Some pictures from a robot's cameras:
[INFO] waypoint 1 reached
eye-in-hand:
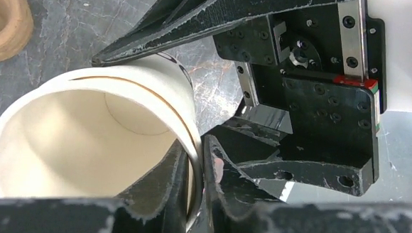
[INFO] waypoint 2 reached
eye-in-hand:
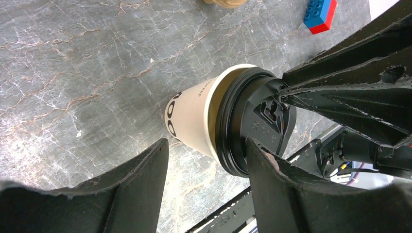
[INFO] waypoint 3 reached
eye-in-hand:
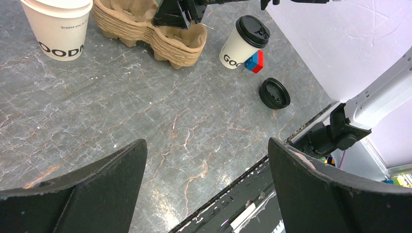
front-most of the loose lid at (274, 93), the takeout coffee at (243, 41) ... The takeout coffee.
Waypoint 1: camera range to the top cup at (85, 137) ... 17.4 centimeters.
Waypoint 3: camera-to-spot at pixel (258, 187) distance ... 44.2 centimeters.
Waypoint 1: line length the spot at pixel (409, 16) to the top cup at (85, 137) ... 16.8 centimeters.
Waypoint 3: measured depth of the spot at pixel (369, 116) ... 43.4 centimeters.
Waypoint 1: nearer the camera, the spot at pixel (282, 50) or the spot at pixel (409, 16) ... The spot at pixel (409, 16).
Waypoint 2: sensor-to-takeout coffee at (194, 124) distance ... 16.2 centimeters.
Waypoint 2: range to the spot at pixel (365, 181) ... 55.4 centimeters.
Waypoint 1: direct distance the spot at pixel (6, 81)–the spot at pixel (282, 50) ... 28.6 centimeters.
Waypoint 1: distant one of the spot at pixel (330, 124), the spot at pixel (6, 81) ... The spot at pixel (6, 81).
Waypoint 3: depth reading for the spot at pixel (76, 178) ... 8.0 centimeters.
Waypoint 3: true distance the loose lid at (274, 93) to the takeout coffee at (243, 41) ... 18.3 centimeters.
